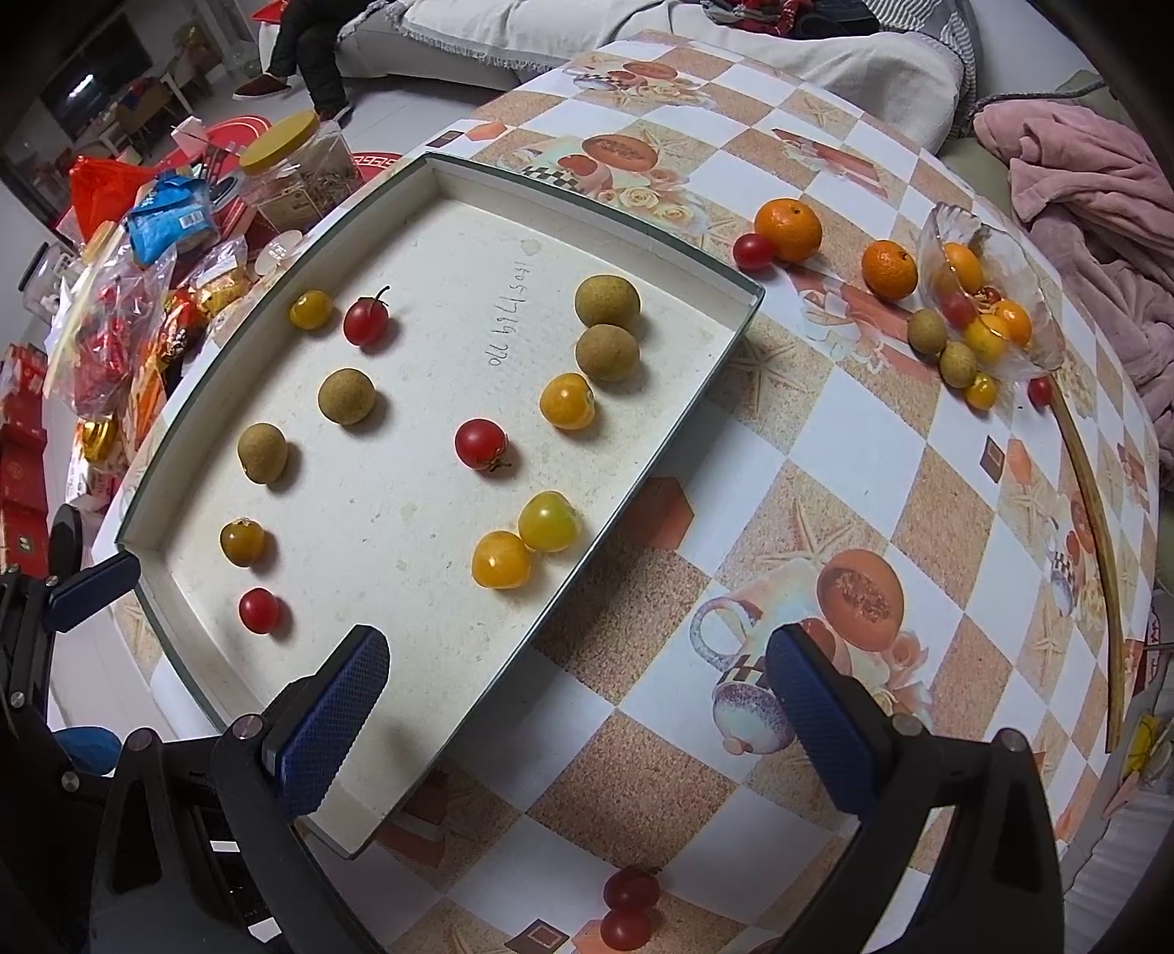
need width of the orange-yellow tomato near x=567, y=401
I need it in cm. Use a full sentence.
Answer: The orange-yellow tomato near x=567, y=401 is approximately 2.1 centimeters in width.
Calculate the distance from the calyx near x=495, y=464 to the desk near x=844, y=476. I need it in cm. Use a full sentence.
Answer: Measured point to point, the calyx near x=495, y=464 and the desk near x=844, y=476 are 15.5 centimeters apart.
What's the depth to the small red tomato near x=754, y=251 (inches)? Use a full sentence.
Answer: Relative to the camera, the small red tomato near x=754, y=251 sits at a depth of 7.6 inches.
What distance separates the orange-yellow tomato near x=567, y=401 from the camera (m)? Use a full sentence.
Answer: Along the camera's viewing axis, the orange-yellow tomato near x=567, y=401 is 0.169 meters out.
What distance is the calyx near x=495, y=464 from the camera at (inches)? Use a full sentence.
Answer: The distance between the lens and the calyx near x=495, y=464 is 6.8 inches.
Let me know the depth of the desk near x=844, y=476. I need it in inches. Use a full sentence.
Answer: The desk near x=844, y=476 is at a depth of 7.1 inches.
